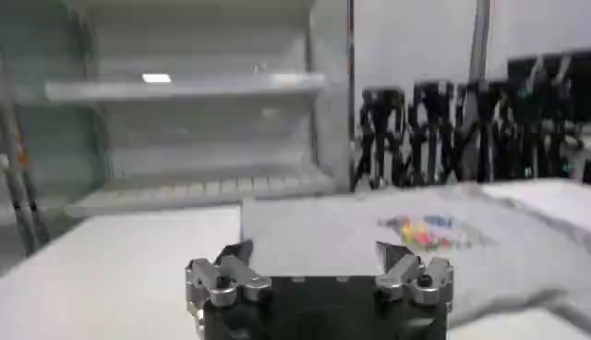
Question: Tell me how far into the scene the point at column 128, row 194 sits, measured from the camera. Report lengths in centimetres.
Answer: Roughly 108.0 cm.

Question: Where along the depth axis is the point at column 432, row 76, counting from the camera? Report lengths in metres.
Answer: Roughly 1.781 m.

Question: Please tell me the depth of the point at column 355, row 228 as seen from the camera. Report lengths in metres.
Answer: Roughly 0.564 m.

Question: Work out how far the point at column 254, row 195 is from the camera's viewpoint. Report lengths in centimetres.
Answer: Roughly 107.1 cm.

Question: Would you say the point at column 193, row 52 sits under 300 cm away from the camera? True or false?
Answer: True.

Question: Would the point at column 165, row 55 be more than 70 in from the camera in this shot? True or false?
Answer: False.

